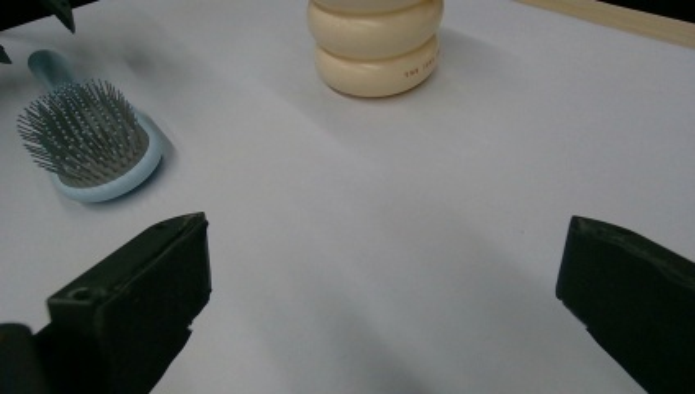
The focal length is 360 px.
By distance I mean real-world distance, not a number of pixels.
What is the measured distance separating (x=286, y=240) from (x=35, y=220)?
179mm

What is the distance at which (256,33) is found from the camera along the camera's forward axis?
38.1 centimetres

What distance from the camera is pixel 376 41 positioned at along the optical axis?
24.0 cm

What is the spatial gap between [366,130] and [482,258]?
124 millimetres

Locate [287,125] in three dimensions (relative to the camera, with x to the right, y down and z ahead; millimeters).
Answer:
(-45, -55, 273)

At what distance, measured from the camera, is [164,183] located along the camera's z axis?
24.8cm

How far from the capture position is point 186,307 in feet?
0.251

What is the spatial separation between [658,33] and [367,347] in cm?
40.8

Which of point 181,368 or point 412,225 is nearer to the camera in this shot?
point 181,368

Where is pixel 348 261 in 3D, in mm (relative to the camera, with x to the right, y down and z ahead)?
(1, 35, 192)

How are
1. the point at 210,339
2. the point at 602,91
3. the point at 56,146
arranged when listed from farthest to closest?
the point at 602,91 > the point at 56,146 > the point at 210,339

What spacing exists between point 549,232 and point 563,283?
4.53 inches

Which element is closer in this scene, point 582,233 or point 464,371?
point 582,233

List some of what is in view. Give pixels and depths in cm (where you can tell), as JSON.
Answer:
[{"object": "brush", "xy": [90, 148], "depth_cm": 24.3}, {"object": "rings", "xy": [377, 45]}]

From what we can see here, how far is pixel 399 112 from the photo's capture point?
0.269 meters

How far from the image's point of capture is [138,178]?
0.242 m

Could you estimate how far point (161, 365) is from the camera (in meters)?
0.069

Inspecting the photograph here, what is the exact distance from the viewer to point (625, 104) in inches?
9.79
